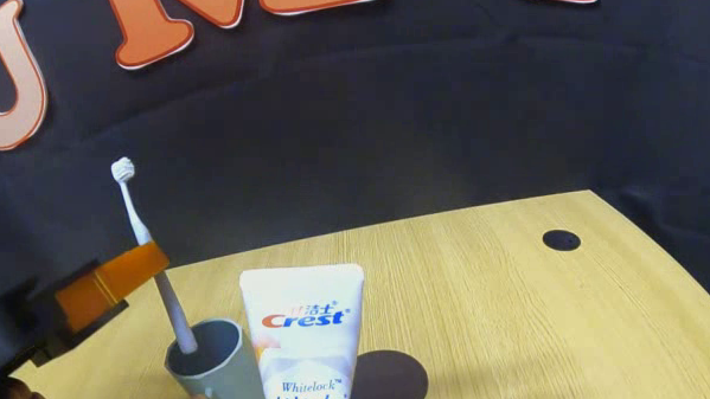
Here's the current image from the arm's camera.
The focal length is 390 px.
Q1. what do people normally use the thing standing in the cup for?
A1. brushing teeth

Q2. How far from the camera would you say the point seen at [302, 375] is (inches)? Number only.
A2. 4.0

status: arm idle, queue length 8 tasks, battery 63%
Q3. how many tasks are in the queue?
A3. 8 tasks

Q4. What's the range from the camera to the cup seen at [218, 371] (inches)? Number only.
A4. 9.3

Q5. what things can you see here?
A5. toothbrush, cup, crest tube, table, dark backdrop, gripper

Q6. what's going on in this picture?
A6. a gripper with an orange tip is next to a toothbrush standing in a cup, with a crest tube beside it on a wooden table.

